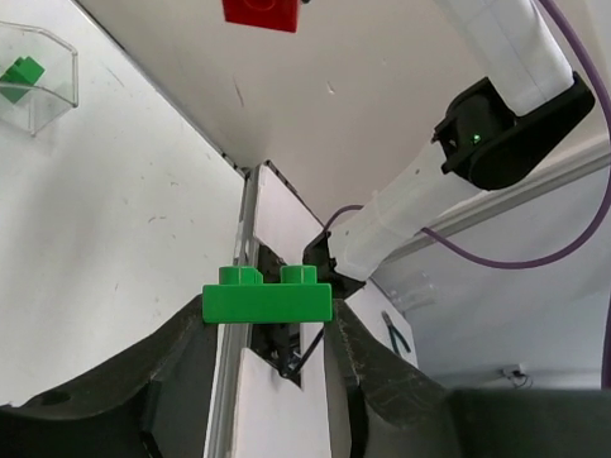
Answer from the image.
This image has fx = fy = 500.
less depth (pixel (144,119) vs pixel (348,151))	pixel (144,119)
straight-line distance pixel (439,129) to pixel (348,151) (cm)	39.1
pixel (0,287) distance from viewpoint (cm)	38.5
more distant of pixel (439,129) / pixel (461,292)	pixel (461,292)
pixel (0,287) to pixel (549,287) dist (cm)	122.3
